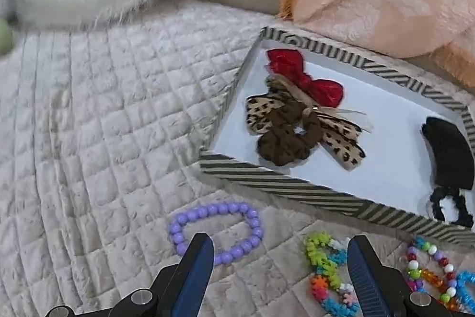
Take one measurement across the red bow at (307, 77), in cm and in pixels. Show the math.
True size ≈ 10.8 cm
Endpoints: (269, 50), (340, 101)
Size in pixels = √((340 - 269)² + (101 - 50)²) = 87 px
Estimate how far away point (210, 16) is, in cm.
43.2
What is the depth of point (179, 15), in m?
0.414
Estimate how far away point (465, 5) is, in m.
0.356
